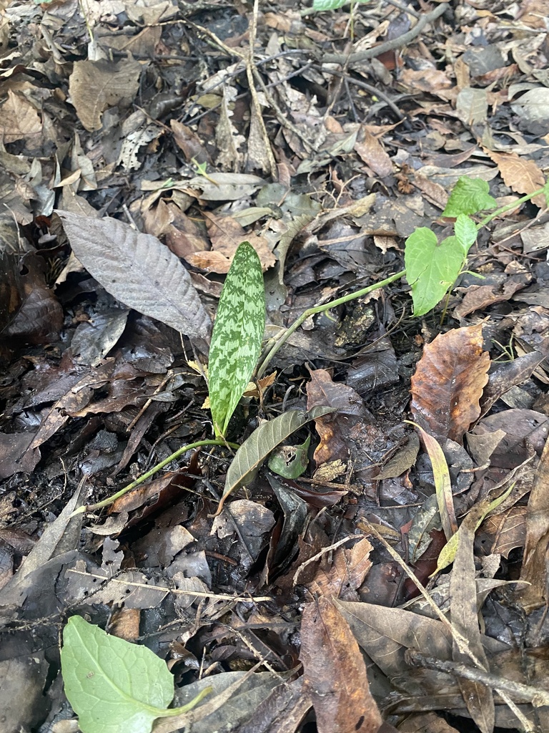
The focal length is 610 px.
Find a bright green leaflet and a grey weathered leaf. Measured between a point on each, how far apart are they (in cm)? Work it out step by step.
Bright green leaflet: at (236, 336), depth ~ 36.4 cm
Grey weathered leaf: at (138, 272), depth ~ 43.8 cm
Difference in the image plane ~ 9.1 cm
Depth difference = 43.8 - 36.4 = 7.4 cm
Total distance = sqrt(difference in the image plane**2 + depth difference**2) = sqrt(9.1**2 + 7.4**2) = 11.7 cm
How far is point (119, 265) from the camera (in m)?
0.437
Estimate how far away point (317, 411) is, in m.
0.385
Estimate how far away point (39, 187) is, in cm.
55.0
